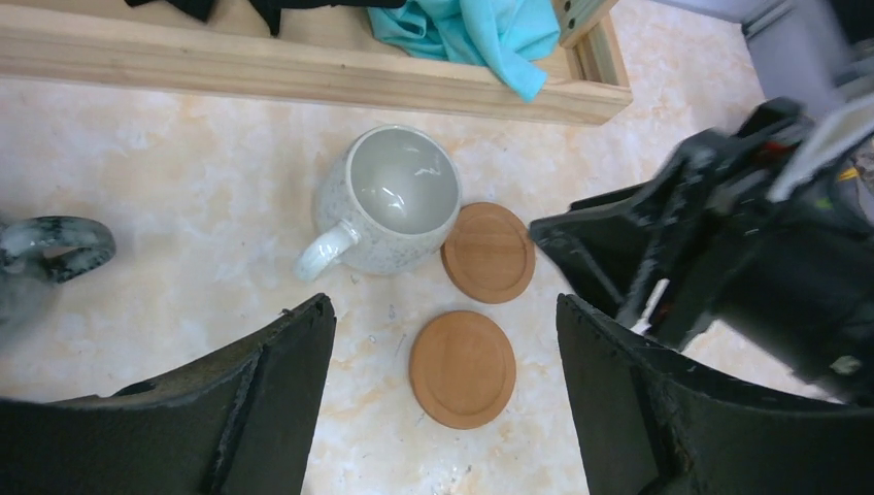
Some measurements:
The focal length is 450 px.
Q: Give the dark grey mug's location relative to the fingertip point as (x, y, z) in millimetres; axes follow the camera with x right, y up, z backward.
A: [-214, 6, -79]
